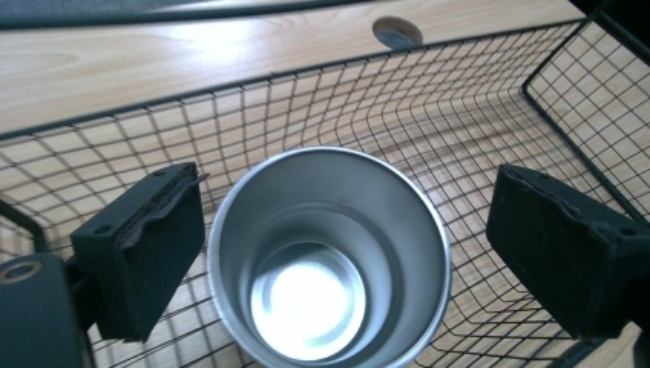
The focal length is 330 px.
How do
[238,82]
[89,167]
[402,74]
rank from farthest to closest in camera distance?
[402,74], [89,167], [238,82]

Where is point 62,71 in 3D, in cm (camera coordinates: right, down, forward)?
(-18.4, -7.9, 23.1)

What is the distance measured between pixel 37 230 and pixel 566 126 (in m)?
0.377

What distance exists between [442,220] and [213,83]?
18.9 cm

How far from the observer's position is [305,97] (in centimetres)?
25.4

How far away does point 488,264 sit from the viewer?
208 millimetres

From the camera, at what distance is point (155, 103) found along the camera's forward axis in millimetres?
127

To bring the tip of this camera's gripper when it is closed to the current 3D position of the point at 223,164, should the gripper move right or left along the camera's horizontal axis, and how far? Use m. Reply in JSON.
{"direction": "left", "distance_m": 0.070}

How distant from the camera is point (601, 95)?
31.2cm

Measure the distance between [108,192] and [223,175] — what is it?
6.5 cm

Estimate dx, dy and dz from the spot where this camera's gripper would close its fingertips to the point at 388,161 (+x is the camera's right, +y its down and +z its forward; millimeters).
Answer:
(40, -11, 128)

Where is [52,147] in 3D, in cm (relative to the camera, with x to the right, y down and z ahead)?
(-16.8, -2.2, 20.4)

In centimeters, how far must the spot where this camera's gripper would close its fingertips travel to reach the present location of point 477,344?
14.4

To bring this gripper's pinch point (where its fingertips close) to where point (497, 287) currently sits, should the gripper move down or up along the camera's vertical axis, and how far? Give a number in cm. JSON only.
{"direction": "down", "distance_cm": 6.7}

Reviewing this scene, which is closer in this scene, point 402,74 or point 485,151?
point 485,151

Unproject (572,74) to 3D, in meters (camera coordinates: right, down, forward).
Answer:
(0.240, -0.107, 0.320)

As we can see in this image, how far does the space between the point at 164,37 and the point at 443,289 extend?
0.885 feet

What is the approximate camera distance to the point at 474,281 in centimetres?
20.1

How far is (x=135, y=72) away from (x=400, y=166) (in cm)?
20.3

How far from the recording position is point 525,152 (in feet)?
0.854

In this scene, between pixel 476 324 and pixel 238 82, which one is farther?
pixel 476 324

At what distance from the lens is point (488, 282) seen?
0.663ft

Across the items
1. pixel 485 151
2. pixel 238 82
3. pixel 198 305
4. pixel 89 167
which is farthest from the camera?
pixel 485 151

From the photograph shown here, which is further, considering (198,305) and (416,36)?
(416,36)

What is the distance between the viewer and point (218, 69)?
25.3 centimetres

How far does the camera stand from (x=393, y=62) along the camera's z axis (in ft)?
0.956

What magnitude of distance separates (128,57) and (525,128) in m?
0.317
